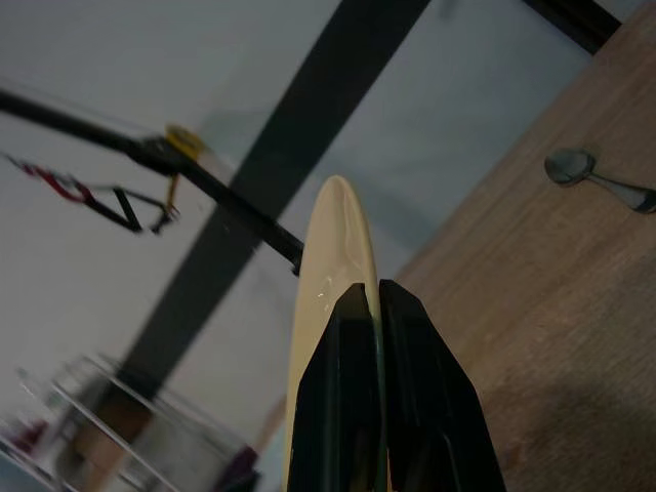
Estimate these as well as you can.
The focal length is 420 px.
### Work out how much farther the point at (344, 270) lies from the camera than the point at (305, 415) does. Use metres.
0.117 meters

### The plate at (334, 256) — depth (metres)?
0.198 meters

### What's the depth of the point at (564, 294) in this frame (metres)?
0.296 meters

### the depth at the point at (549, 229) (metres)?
0.374 meters

